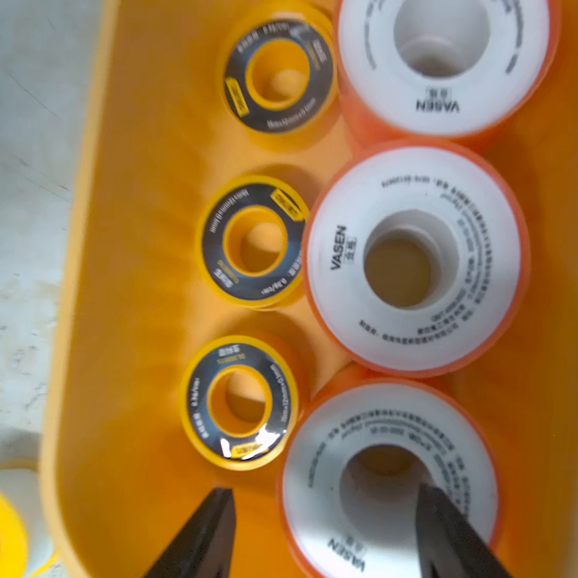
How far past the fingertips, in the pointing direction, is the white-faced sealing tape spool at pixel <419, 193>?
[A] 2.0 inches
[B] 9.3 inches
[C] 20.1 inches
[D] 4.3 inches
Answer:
[A]
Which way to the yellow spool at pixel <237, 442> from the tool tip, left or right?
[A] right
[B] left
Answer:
[B]
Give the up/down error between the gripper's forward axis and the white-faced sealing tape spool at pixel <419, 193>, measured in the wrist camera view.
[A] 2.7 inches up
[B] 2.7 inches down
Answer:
[A]
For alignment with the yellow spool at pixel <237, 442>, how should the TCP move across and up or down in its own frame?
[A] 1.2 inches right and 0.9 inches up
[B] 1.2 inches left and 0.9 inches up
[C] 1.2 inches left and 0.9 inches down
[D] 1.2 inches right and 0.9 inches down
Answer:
[C]
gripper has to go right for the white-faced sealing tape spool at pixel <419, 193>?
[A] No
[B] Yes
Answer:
[B]
